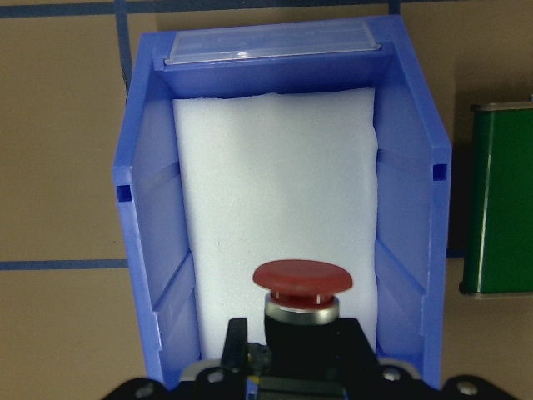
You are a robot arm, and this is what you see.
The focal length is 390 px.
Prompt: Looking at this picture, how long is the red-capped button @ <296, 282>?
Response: approx. 3.8 cm

